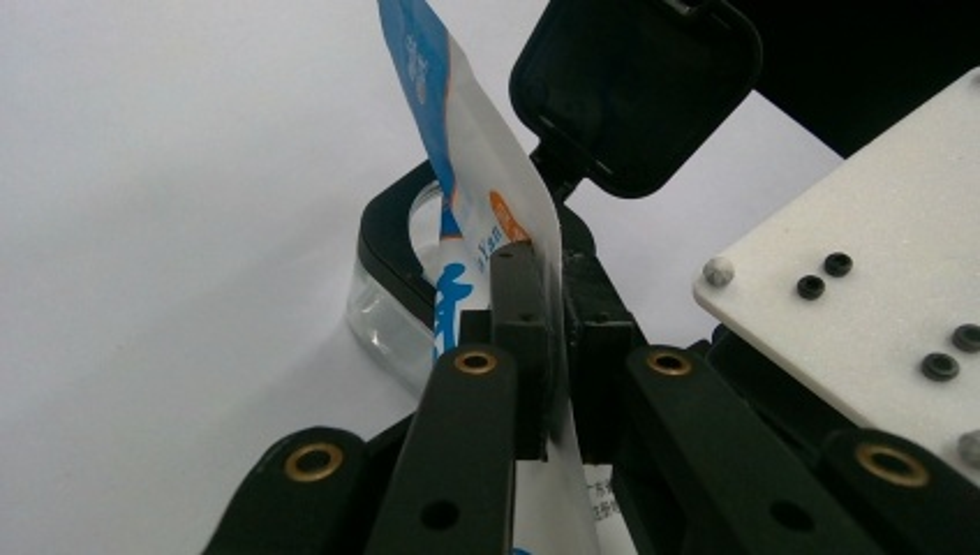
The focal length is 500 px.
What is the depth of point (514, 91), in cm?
19.8
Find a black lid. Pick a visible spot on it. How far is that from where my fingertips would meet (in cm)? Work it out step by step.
Where the fingertips would meet: pixel (534, 286), depth: about 11.2 cm
Black lid: pixel (634, 75), depth: about 17.3 cm
Forward = object depth - fingertip depth = 17.3 - 11.2 = 6.1 cm
Right of the fingertips: about 4.0 cm
Down from the fingertips: about -7.2 cm
Straight-line distance = sqrt(forward^2 + right^2 + down^2) = sqrt(6.1^2 + 4.0^2 + (-7.2)^2) = 10.2 cm
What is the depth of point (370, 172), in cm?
28.0
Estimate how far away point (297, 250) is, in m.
0.24
